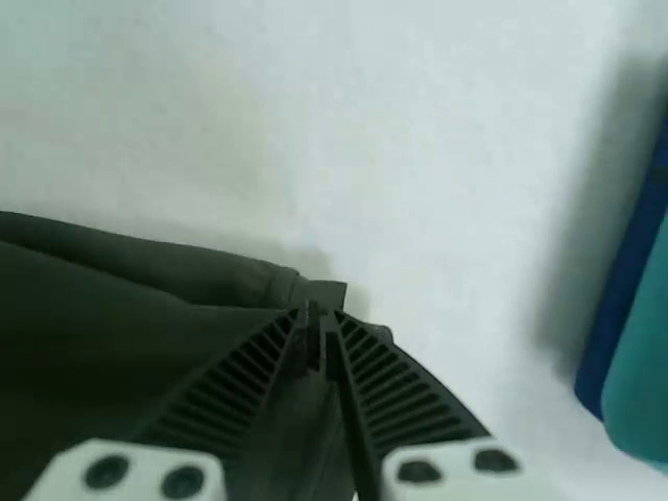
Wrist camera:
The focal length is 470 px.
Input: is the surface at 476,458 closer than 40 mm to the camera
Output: No
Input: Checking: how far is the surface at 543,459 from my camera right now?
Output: It's roughly 185 mm from the lens.
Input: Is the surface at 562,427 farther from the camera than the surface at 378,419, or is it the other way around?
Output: The surface at 562,427.
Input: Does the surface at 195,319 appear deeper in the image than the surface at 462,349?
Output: No
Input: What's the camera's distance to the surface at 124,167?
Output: It's roughly 163 mm from the lens.
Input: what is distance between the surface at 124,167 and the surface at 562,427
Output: I'd say 188 mm.
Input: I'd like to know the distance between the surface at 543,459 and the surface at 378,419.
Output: The distance is about 131 mm.
